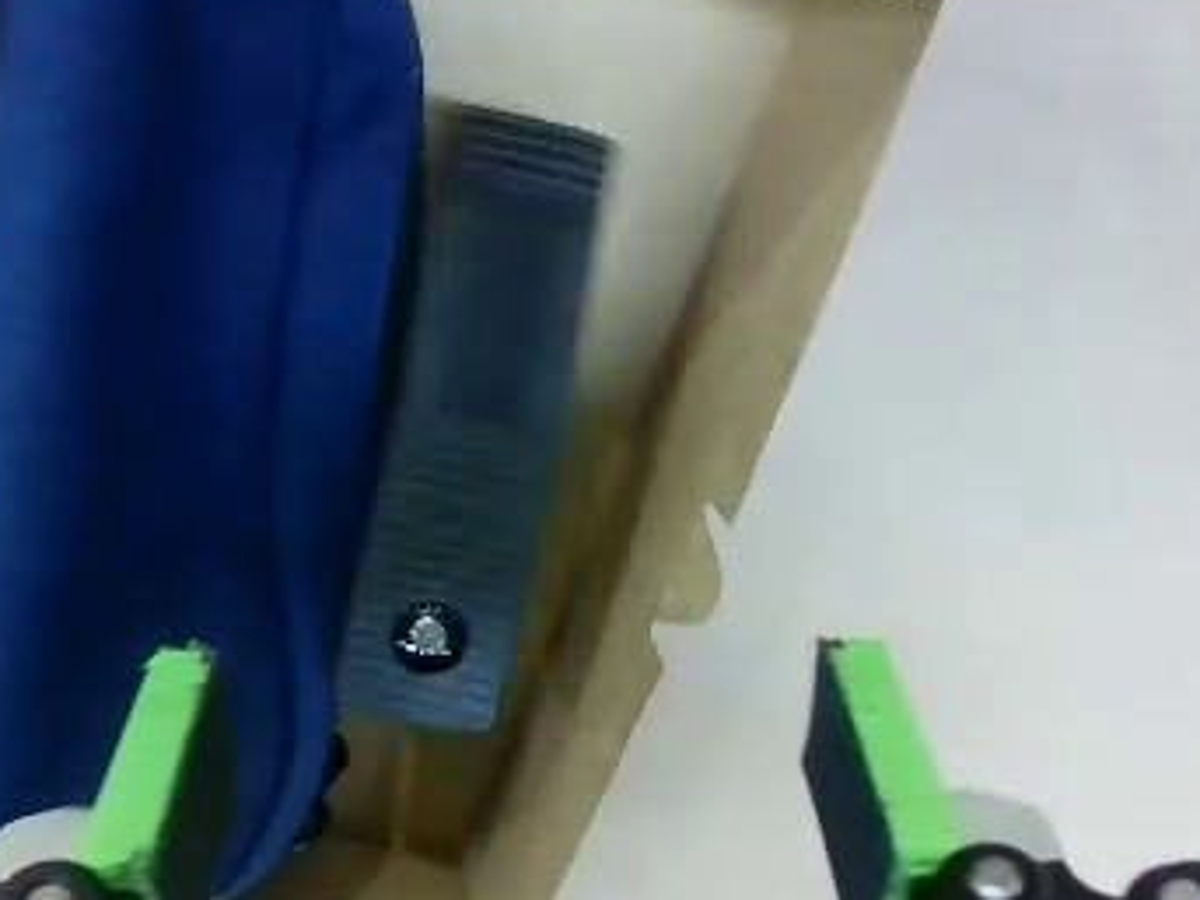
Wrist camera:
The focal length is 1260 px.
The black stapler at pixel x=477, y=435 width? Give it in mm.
roughly 35 mm

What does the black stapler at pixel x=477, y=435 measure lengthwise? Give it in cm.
roughly 12.9 cm

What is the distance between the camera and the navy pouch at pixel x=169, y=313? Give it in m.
roughly 0.223 m

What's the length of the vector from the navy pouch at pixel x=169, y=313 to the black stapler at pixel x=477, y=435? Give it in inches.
roughly 2.6 in

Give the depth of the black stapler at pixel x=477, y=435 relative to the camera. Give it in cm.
roughly 25.2 cm

